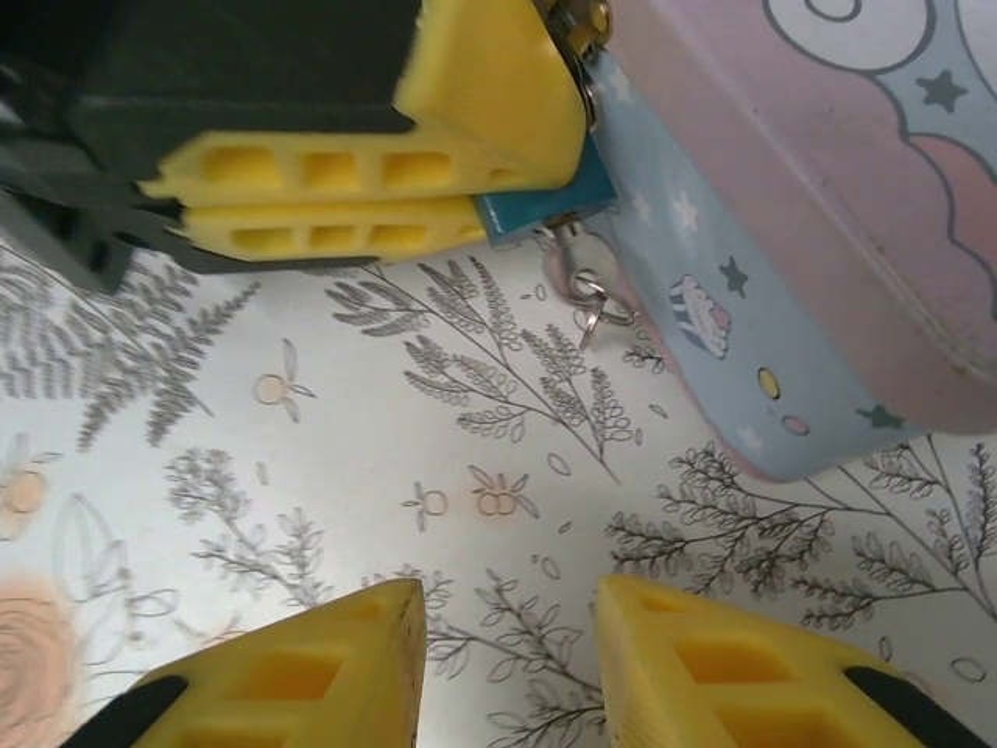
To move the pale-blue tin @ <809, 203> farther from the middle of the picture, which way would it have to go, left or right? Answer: Right.
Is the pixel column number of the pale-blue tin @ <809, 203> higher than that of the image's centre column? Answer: Yes.
